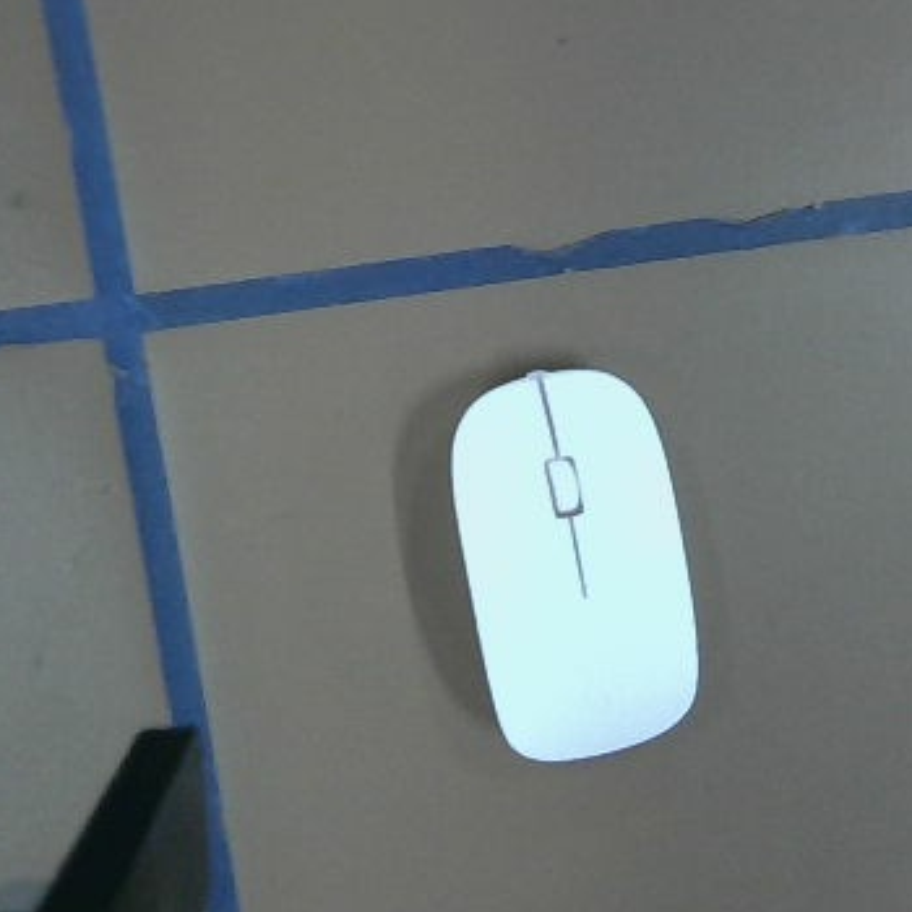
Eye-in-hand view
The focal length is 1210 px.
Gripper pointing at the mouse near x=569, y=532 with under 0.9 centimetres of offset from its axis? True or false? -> False.
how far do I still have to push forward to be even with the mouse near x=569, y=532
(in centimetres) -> 15.2
